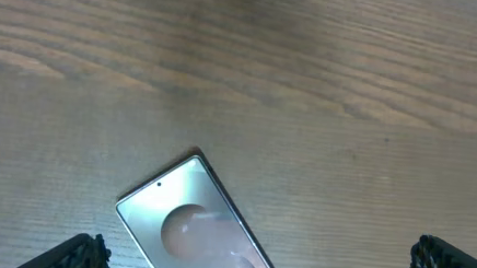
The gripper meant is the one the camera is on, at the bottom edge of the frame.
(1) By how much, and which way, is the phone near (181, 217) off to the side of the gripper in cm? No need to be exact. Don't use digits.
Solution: left six centimetres
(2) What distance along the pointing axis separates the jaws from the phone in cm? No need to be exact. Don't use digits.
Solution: fifteen centimetres
